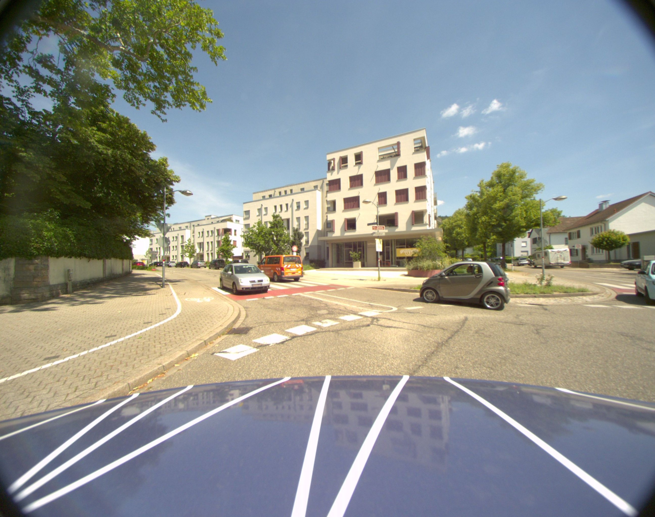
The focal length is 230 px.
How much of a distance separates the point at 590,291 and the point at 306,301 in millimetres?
14356

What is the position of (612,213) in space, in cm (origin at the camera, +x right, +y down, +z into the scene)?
(4138, -699, 3353)

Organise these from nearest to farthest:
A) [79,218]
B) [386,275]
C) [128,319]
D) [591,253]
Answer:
[128,319] < [79,218] < [386,275] < [591,253]

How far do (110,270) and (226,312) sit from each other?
14309mm

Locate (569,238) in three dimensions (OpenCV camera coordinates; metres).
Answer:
(44.48, -4.10, 42.40)

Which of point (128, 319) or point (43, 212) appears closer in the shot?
point (128, 319)

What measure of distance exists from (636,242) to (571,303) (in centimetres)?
3731

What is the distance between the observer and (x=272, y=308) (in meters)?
8.50

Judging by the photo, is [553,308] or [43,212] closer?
[553,308]

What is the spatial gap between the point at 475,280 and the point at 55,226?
1743 cm

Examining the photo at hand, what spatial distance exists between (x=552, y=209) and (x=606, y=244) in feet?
36.0

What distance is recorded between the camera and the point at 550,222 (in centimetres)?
2417

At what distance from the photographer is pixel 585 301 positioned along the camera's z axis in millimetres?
9288

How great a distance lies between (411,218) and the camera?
90.3 feet

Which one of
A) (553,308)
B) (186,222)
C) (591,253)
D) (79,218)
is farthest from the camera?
(186,222)

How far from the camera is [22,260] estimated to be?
27.2 feet

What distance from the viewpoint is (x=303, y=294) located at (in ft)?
37.7

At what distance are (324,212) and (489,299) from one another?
36.6m

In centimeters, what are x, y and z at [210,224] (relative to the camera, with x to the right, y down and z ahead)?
(-3036, -947, 5916)

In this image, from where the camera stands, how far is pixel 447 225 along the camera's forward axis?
70.7 meters

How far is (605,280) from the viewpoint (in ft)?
54.0

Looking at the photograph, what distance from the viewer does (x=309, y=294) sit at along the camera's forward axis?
1148 cm
